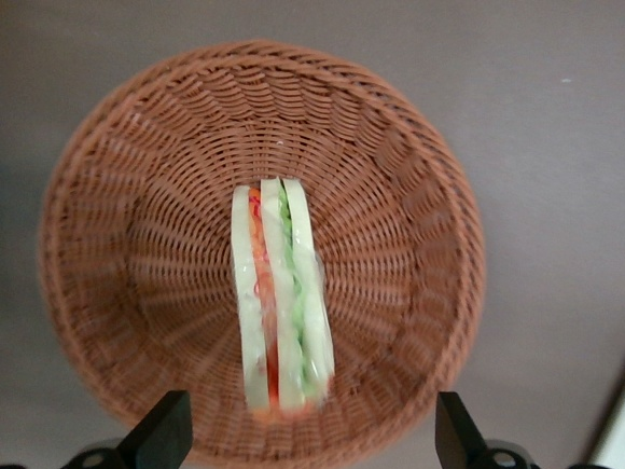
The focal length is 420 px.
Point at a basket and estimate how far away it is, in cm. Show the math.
Pixel: (221, 118)
Opposite edges: (67, 144), (459, 367)
Apparent size = √((459 − 67)² + (367 − 144)²) = 451 px
Actual size ≈ 28.9 cm
Depth = focal length × actual size ÷ apparent size = 420 × 28.9 ÷ 451 = 26.9 cm
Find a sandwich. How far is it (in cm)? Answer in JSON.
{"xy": [288, 363], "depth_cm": 23.0}
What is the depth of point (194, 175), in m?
0.302
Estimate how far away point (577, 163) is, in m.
0.312
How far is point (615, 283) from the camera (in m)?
0.330
